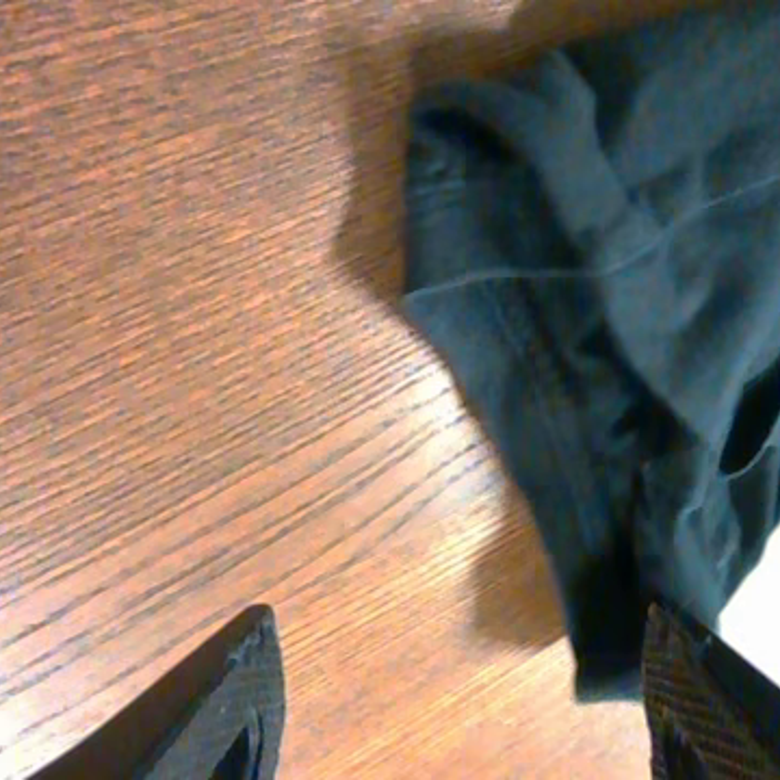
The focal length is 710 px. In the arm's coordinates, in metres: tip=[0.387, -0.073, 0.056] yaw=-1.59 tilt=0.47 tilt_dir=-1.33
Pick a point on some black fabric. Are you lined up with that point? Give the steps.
Black fabric: at (761, 209)
Spot straight below the gripper: (324, 450)
Offset right in the image ~ 0.098 m
Offset up in the image ~ 0.050 m
Image right, in the arm's axes = (cos(yaw), sin(yaw)) = (cos(-1.59), sin(-1.59)) = (-0.019, -1.000)
Image up, in the arm's axes = (-sin(yaw), cos(yaw)) = (1.000, -0.019)
Move = offset right * image right + offset up * image up = 0.098 * (-0.019, -1.000) + 0.050 * (1.000, -0.019) = (0.048, -0.099) m
Target = tip + move = (0.387, -0.073) + (0.048, -0.099) = (0.435, -0.172) m
Length of the move = sqrt(0.048**2 + (-0.099)**2) = 0.110 m
Lined up (within 0.02 m)? 0.110 >= 0.02, so no
